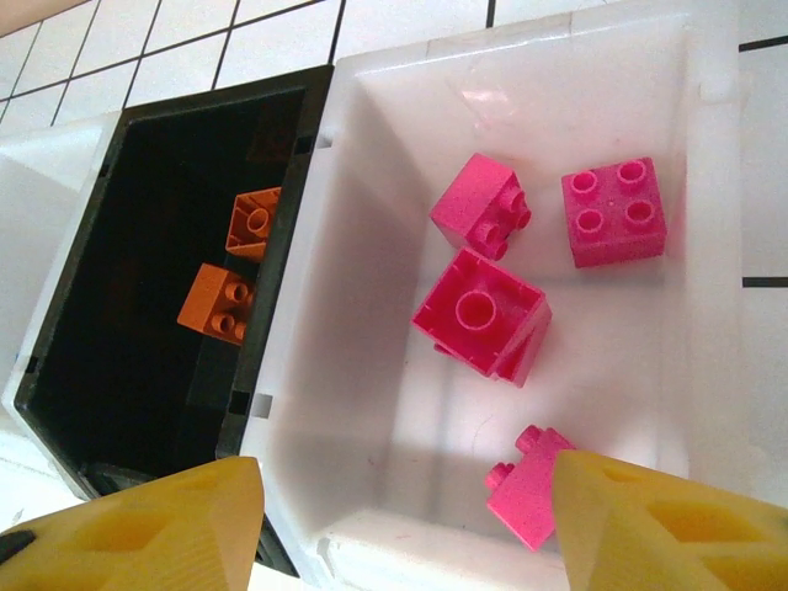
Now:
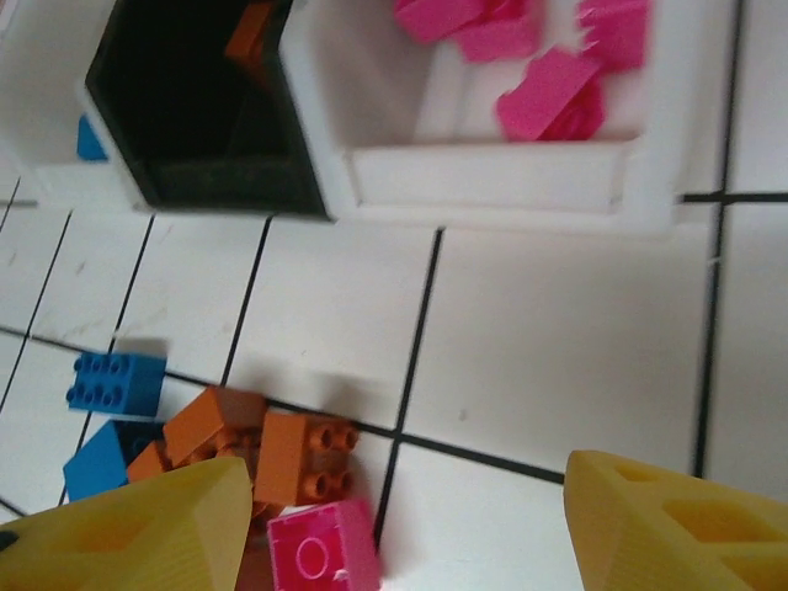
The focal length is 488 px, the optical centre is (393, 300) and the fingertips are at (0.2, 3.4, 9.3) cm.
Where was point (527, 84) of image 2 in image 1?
[522, 474]
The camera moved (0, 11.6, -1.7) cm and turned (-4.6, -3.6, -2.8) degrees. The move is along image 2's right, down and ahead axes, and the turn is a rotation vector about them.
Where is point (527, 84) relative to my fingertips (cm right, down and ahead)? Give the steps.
In image 1: (522, 474)
Lens distortion: small
Corrected for the turn = (522, 474) rotated by (4.6, 3.6, 2.8) degrees = (544, 440)
Parallax in y = 440 - 84 = 356 px
Pixels from centre = 440 - 300 = 140 px
Depth = (focal length × move down - pixels from centre × move ahead) / parallax = (488 × 11.6 - 140 × (-1.7)) / 356 = (5660.8 - (-238)) / 356 = 5898.8 / 356 = 16.6 cm
Right of the camera = (x - centre x) × depth / focal length = (527 - 393) × 16.6 / 488 = 4.6 cm
Down from the camera = (y - centre y) × depth / focal length = (84 - 300) × 16.6 / 488 = -7.3 cm
Offset = (right, down, depth) - fingertips = (4.6, -7.3, 16.6) - (0.2, 3.4, 9.3) = (4.4, -10.7, 7.3) cm
Between the fingers? no
